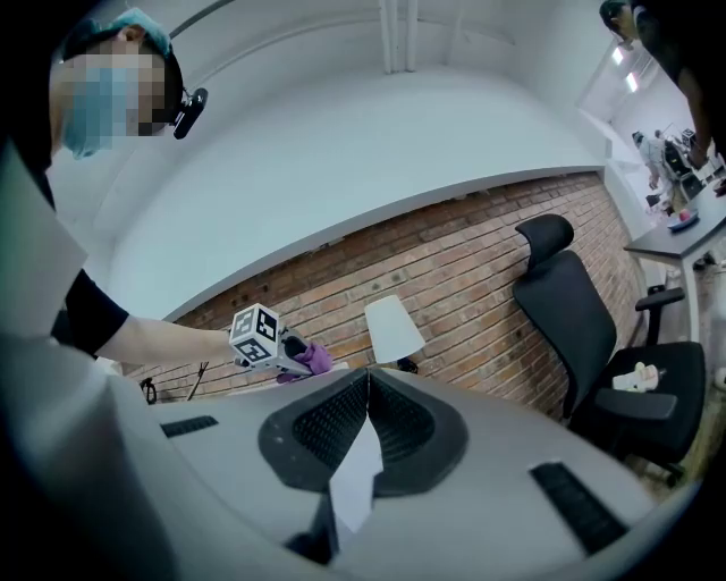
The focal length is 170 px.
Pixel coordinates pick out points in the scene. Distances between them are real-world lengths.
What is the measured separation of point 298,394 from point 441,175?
770 millimetres

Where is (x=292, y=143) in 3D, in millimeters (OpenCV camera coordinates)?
(-385, -736, 698)

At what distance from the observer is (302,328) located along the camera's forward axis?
644mm

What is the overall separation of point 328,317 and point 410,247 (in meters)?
0.422

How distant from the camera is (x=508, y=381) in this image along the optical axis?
51.7cm

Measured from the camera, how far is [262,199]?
63.0 cm

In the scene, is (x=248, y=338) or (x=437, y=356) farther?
(x=437, y=356)

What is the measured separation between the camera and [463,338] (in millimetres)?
578

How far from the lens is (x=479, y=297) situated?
23.68 inches

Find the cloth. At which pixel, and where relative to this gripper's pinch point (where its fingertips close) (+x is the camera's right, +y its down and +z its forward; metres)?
(315, 359), offset (-0.103, 0.107, 0.241)

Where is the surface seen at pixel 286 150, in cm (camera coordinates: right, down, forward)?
(-40.5, -68.5, 69.0)

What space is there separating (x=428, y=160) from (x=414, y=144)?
0.120 metres

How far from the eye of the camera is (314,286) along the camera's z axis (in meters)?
0.674

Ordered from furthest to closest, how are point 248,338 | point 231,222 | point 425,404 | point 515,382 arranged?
point 231,222
point 515,382
point 248,338
point 425,404

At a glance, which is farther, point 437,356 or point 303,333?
point 303,333

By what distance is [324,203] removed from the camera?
58.6cm

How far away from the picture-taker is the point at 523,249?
2.034 ft

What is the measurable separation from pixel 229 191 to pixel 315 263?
2.069 ft
